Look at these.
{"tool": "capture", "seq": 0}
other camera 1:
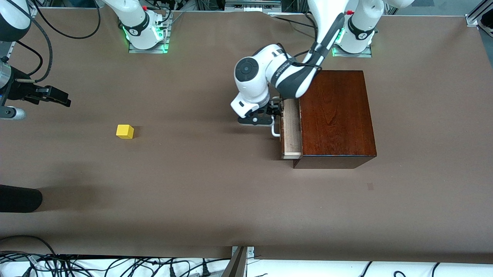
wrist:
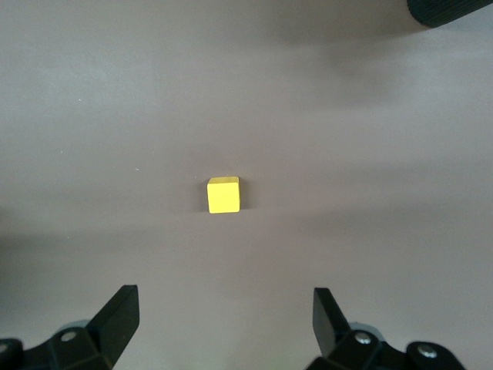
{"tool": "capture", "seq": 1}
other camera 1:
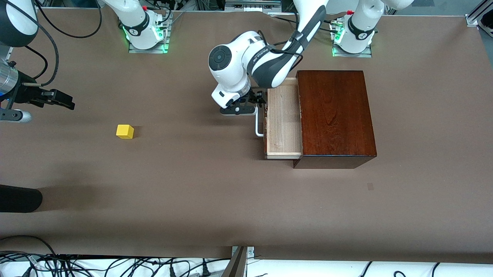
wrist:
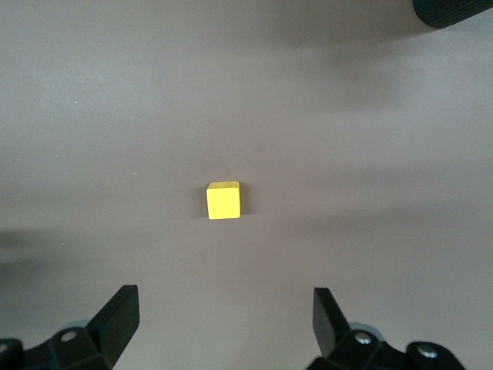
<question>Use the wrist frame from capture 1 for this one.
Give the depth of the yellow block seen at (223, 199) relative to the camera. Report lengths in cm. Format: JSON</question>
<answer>{"estimate_cm": 46.3}</answer>
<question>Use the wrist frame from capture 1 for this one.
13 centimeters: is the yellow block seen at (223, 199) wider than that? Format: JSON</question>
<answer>{"estimate": false}</answer>
